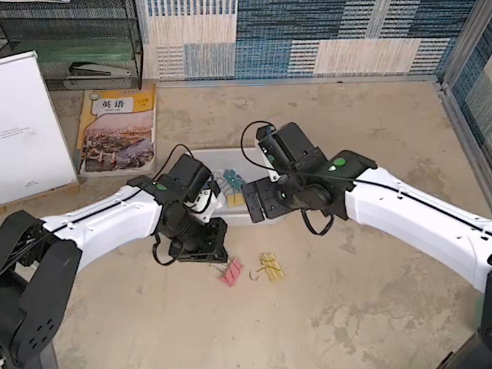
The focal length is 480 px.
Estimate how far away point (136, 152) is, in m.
1.078
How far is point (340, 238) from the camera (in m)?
0.952
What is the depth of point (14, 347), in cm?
46.4
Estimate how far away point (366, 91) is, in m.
1.210
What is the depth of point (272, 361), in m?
0.816
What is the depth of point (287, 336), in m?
0.843
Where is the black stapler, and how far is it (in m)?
(81, 67), 1.124 m
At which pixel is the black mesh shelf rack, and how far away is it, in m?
(89, 41), 1.115 m
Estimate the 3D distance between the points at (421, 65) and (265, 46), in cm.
42.2
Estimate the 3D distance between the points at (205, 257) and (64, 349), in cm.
29.9
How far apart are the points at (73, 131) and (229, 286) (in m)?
0.515
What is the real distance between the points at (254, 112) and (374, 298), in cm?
49.9
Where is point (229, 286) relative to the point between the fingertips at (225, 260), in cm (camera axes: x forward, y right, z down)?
0.5, 0.7, 4.9
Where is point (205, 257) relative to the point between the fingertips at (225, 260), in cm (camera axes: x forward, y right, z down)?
-7.3, -3.6, -2.6
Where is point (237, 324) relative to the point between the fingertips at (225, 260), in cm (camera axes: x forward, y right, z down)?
-1.2, 2.1, 11.1
